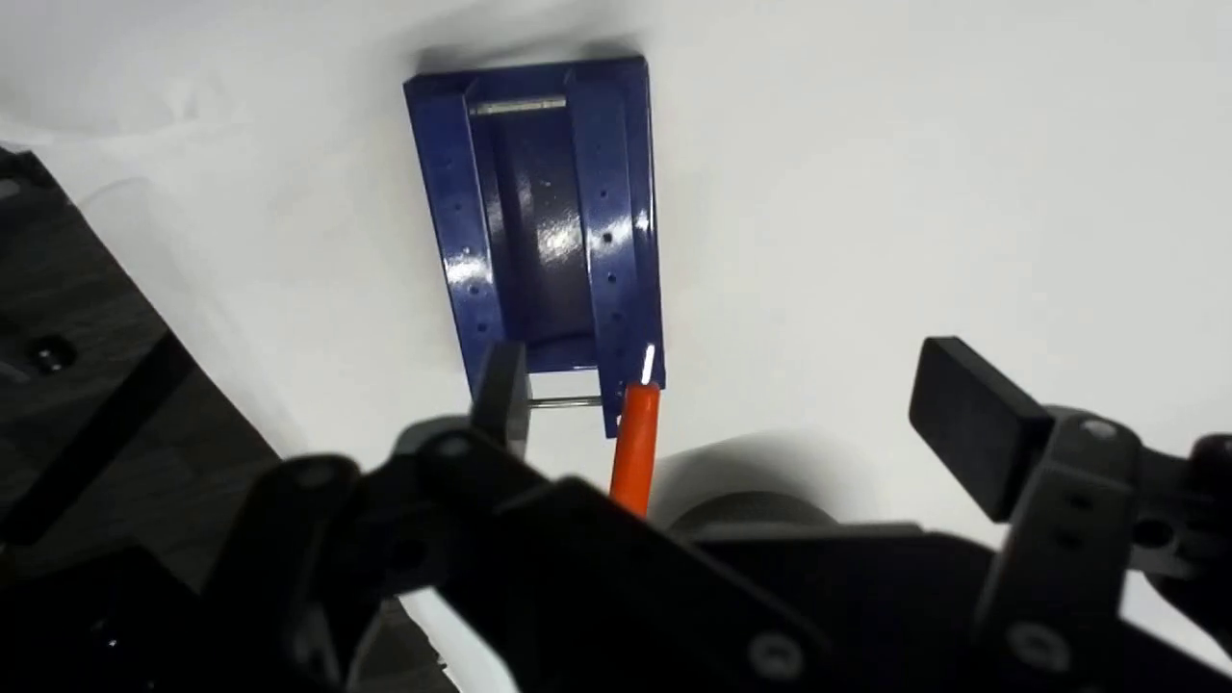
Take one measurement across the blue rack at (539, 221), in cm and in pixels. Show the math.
Physical span: about 21.3 cm
Opposite edges: (524, 65), (554, 407)
Span in the image = sqrt((554 - 524)^2 + (407 - 65)^2) = 343 px
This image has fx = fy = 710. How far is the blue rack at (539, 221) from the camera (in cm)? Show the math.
Depth = focal length * physical span / span in the image = 710 * 21.3 / 343 = 44.1 cm
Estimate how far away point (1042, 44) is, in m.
0.398
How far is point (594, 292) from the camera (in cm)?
38.9
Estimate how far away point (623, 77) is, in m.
0.360
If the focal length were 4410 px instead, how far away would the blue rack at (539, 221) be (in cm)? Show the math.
Depth = focal length * physical span / span in the image = 4410 * 21.3 / 343 = 273.9 cm
